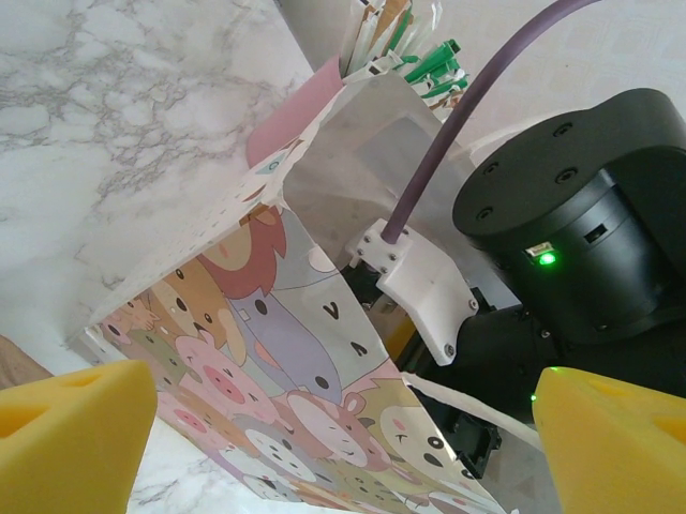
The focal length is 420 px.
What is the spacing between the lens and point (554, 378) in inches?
3.44

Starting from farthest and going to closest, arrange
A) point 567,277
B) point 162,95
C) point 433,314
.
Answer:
point 162,95 → point 433,314 → point 567,277

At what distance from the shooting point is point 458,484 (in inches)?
6.73

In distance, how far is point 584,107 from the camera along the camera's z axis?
1.697 feet

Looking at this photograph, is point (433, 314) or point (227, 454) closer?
point (433, 314)

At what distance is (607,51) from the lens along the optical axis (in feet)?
1.588

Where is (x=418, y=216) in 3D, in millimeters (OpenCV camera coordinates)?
(46, -23, 250)

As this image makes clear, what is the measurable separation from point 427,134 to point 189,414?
0.242 meters

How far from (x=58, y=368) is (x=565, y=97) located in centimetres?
60.4

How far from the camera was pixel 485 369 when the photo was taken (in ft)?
0.578

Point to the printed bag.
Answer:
(288, 386)

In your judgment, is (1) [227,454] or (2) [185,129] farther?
(2) [185,129]

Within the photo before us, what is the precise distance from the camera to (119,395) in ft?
0.268

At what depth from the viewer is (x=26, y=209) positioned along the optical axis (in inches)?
12.30

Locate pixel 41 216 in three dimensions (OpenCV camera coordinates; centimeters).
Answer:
(-22.9, -2.9, 31.7)

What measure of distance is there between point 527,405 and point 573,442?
9.7cm

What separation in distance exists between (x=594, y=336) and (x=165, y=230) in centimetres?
34.9

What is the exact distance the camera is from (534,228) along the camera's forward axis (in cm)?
12.0
